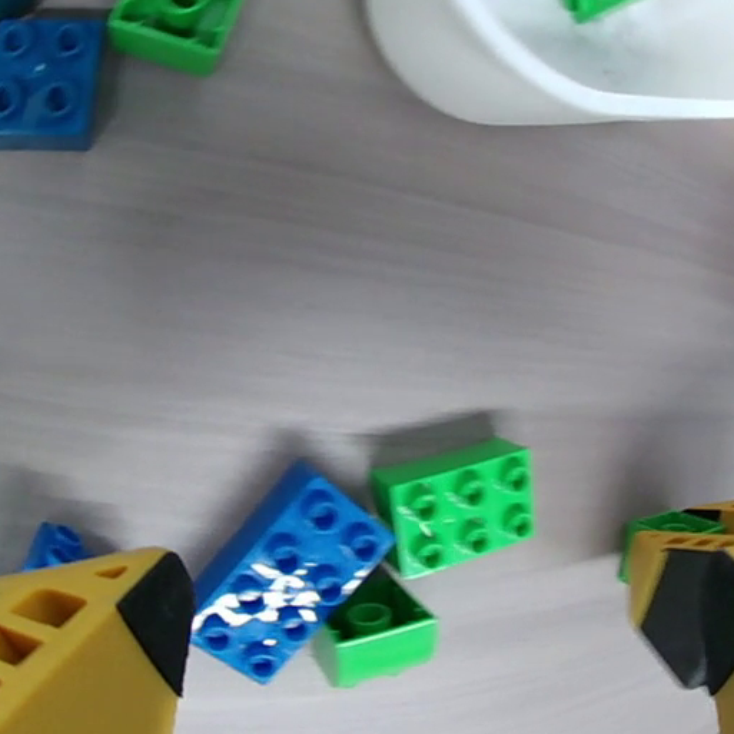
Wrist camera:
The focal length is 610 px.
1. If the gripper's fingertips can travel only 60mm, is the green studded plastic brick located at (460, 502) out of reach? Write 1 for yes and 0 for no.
1
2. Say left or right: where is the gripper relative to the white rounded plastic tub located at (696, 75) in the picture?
left
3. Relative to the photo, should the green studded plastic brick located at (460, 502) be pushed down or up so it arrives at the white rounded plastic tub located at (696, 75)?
up
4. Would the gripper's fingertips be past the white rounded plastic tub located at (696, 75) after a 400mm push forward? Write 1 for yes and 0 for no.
1
